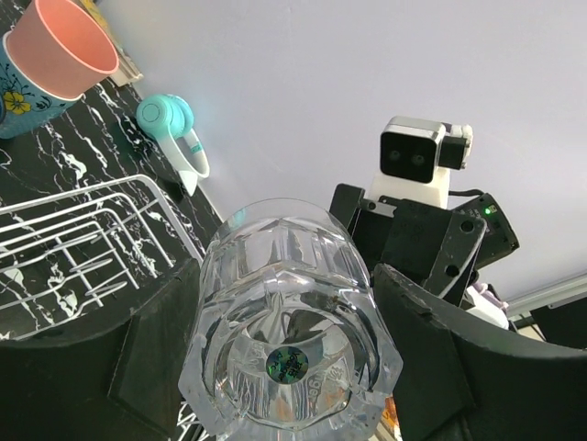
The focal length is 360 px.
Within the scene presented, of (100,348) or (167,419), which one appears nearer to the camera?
(100,348)

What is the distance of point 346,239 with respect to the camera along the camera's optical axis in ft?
0.484

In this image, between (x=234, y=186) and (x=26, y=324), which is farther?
(x=234, y=186)

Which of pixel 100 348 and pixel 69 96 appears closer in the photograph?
pixel 100 348

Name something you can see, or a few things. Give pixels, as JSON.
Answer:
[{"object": "teal mug", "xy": [13, 102]}]

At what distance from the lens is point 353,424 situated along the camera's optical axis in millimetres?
114

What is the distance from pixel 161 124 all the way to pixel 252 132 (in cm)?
21.2

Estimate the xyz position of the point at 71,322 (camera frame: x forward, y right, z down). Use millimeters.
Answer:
(83, -52, 23)

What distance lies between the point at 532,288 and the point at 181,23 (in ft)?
3.140

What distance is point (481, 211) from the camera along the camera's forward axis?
0.308 meters

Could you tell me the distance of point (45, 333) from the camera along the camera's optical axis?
75 millimetres

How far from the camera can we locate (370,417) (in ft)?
0.374

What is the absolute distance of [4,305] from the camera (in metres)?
0.337

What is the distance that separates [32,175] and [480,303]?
560mm

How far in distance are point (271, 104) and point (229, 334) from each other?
71.4cm

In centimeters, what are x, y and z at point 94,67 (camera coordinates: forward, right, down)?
(38.9, -22.0, -17.2)

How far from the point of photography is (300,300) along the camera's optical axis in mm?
102

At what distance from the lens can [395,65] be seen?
27.30 inches
